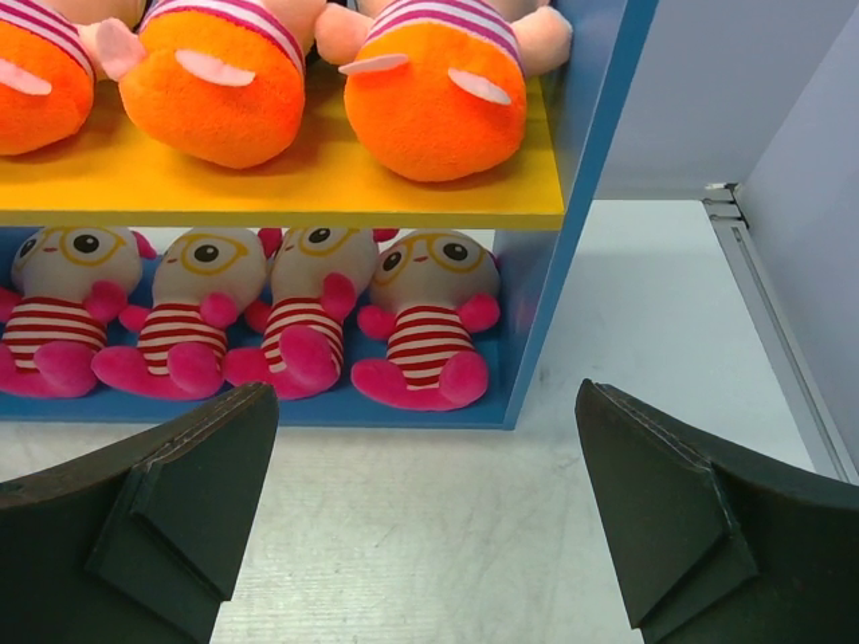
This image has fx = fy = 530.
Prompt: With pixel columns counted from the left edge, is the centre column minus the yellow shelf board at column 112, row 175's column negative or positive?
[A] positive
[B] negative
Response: [A]

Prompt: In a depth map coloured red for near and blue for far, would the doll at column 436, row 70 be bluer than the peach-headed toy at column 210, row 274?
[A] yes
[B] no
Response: [B]

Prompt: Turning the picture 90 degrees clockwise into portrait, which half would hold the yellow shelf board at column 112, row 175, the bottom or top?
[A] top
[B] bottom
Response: [A]

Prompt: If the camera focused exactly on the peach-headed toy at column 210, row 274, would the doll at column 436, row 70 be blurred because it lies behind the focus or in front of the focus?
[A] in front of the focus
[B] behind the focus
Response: [A]

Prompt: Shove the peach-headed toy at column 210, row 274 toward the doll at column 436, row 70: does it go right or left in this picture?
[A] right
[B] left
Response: [A]

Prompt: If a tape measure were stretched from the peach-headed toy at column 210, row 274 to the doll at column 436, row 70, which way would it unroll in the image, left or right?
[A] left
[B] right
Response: [B]

